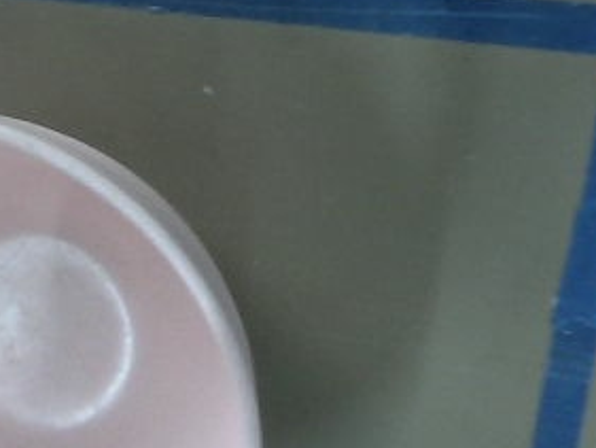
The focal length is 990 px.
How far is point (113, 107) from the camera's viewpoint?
206 mm

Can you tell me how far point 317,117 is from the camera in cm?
20.2

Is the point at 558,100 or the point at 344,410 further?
the point at 344,410

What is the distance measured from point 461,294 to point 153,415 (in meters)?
0.072

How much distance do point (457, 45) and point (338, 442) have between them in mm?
91

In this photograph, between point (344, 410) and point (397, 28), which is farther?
point (344, 410)

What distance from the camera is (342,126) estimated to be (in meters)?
0.202

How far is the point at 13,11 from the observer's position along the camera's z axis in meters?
0.202

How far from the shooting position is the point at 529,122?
0.198 meters

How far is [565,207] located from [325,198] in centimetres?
4.9

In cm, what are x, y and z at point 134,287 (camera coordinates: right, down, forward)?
(-3.6, 1.4, 21.5)

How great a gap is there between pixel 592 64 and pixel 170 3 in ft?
0.278

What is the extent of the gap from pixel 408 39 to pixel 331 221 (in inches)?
1.62

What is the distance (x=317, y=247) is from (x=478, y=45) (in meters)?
0.053

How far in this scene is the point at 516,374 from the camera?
0.213 metres

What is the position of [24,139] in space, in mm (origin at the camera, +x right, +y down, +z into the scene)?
(-44, -14, 157)

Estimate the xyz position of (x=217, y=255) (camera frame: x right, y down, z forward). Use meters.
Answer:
(-0.017, 0.007, 0.213)

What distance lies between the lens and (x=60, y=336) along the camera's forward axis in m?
0.222

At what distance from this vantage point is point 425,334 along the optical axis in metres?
0.213

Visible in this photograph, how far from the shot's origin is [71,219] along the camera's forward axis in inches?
8.33
